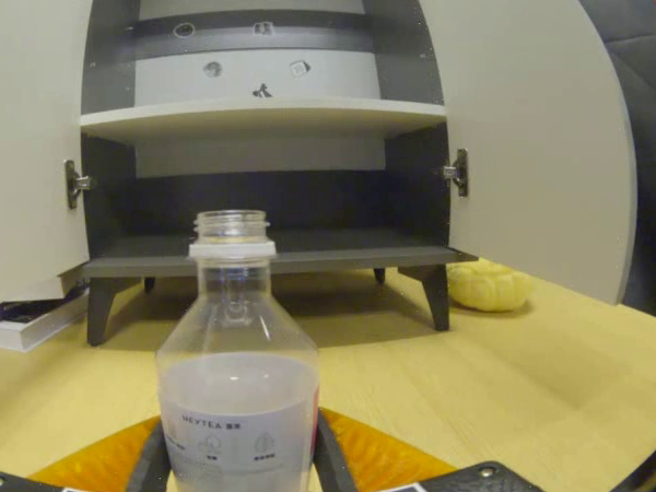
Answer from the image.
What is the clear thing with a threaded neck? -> A plastic bottle
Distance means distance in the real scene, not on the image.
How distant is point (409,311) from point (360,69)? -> The distance is about 0.524 m.
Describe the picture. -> A gripper holds a clear, uncapped bottle of cloudy liquid in front of an open grey and white cabinet standing on a pale wood-look surface.
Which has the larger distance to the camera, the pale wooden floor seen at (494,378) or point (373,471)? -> The more distant is the pale wooden floor seen at (494,378).
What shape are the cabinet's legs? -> They are slanted and taper toward the bottom.
